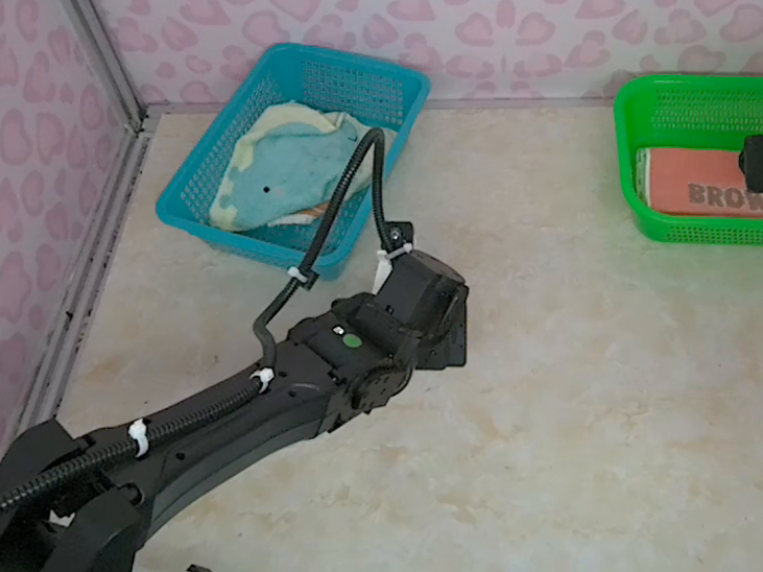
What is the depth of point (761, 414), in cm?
91.2
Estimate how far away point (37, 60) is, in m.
1.02
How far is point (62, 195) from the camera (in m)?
1.09
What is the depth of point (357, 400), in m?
0.60
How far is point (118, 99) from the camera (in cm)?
121.9
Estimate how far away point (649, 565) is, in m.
0.81
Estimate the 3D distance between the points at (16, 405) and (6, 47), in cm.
44.4
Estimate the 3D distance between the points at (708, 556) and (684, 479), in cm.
8.0
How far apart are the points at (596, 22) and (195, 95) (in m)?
0.64
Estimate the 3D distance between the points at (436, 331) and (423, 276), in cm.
6.5
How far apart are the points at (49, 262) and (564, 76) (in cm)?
78.8
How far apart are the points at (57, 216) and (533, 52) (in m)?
0.72
